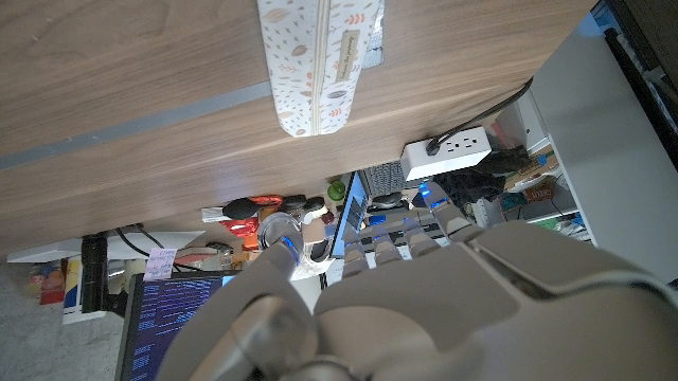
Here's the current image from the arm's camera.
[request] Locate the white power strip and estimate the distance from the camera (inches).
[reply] <447, 156>, 16.0 inches
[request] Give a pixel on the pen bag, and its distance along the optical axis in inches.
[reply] <321, 58>, 7.9 inches
